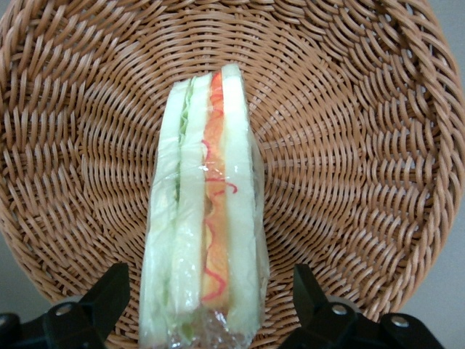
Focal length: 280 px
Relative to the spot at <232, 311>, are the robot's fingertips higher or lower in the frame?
The robot's fingertips are higher in the frame.

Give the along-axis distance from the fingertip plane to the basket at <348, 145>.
The fingertips would draw level with the basket at <348, 145> after a forward move of 0.045 m.

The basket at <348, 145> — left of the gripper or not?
Nope.

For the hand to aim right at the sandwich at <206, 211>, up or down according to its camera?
In the wrist camera frame, the gripper points at the sandwich at <206, 211> by going up.

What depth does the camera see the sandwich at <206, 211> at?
The image puts the sandwich at <206, 211> at a depth of 0.126 m.

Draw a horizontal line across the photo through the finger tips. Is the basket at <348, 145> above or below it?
The basket at <348, 145> appears above the finger tips in the photo.

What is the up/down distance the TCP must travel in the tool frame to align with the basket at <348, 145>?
In the tool frame, the up-or-down offset from the tool line to the basket at <348, 145> is 0.069 m up.

